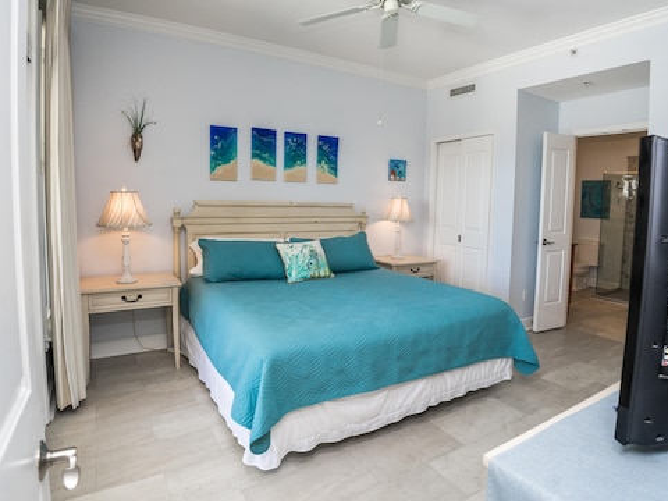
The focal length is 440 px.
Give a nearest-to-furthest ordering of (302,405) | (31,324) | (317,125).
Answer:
(31,324) → (302,405) → (317,125)

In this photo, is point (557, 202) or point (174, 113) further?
point (557, 202)

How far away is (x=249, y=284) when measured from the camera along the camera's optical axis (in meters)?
3.45

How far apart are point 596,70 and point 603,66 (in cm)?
6

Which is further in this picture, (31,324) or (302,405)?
(302,405)

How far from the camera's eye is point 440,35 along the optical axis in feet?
12.2

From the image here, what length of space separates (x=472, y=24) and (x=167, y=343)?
3.49m

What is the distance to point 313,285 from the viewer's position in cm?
345

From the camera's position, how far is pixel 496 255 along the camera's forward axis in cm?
459

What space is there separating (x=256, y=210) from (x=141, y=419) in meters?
2.09

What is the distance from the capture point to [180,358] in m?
3.69

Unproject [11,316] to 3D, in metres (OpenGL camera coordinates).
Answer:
(-0.48, -0.10, -0.68)

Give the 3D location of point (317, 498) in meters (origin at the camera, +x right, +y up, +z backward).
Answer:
(-0.07, -1.13, -2.00)

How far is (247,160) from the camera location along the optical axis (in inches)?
166

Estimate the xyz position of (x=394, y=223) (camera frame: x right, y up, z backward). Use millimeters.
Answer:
(718, 319, -5151)

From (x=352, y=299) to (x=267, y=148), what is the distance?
6.49ft

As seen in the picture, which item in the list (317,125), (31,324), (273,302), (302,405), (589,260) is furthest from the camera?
(589,260)

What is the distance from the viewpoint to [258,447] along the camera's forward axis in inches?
80.7

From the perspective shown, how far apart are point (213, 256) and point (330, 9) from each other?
211 centimetres

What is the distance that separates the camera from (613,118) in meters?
4.22

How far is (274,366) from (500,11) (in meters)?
3.02

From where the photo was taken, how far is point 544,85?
4.08m
